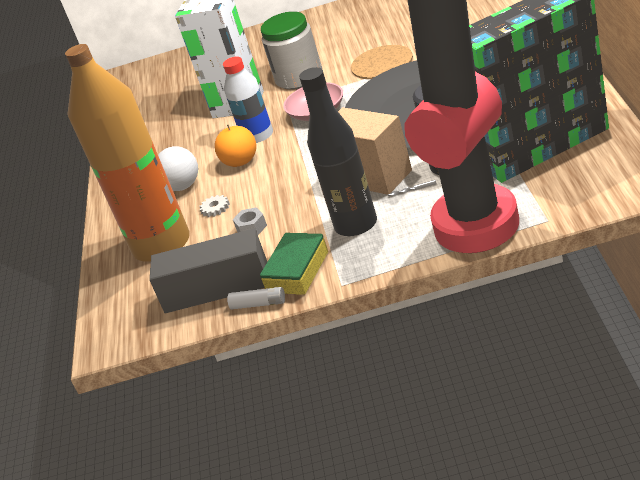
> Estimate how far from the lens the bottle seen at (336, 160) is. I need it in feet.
4.5 ft
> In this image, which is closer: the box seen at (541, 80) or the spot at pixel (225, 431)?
the box seen at (541, 80)
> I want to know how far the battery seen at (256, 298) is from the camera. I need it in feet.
4.4 ft
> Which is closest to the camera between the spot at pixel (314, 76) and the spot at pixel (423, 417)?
the spot at pixel (314, 76)
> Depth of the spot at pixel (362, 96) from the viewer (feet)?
5.5 ft
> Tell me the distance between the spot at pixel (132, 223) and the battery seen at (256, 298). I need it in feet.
0.8 ft
